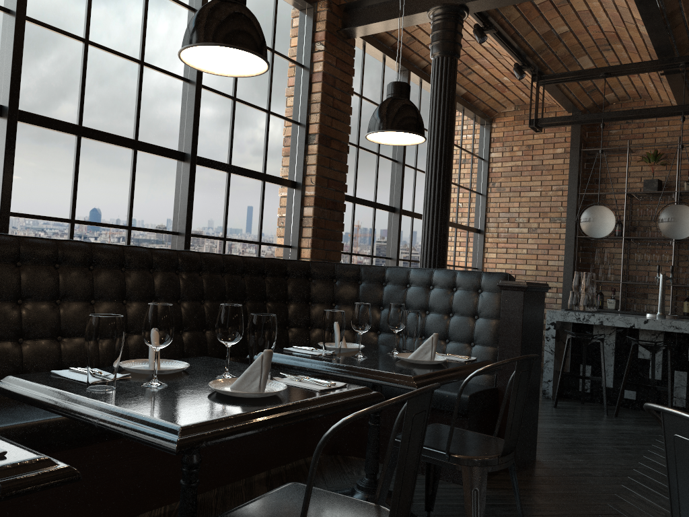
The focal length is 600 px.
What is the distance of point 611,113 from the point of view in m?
6.11

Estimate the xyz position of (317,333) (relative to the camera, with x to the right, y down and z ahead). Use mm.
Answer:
(-186, 524, 4166)

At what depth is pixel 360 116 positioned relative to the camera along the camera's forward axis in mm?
5956

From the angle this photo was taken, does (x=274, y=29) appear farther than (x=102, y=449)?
Yes

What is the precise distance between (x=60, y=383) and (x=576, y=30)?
5.84m

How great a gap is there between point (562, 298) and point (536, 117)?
2.52 meters

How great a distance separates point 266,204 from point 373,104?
194 centimetres

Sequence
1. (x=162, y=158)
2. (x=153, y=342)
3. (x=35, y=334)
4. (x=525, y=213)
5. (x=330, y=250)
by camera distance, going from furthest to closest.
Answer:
(x=525, y=213), (x=330, y=250), (x=162, y=158), (x=35, y=334), (x=153, y=342)

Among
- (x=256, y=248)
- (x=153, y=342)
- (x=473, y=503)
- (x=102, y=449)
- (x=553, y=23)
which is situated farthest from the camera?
(x=553, y=23)

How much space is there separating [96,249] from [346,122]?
9.70 ft

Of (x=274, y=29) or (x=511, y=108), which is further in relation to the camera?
(x=511, y=108)

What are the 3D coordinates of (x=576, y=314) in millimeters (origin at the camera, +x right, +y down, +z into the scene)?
(2306, 552, 5935)

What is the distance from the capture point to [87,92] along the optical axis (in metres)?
3.57

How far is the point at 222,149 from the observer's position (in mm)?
4480

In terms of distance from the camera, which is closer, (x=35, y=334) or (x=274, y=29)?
(x=35, y=334)

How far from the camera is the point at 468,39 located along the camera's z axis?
629 centimetres

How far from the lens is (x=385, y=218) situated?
21.2ft

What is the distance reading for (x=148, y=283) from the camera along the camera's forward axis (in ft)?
10.7

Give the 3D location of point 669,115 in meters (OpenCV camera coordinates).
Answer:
(3.24, -1.43, 5.96)

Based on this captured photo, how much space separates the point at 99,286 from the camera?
3027 mm

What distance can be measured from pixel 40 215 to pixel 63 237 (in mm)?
189

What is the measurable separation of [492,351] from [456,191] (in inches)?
176

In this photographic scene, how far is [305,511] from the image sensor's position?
1.39m
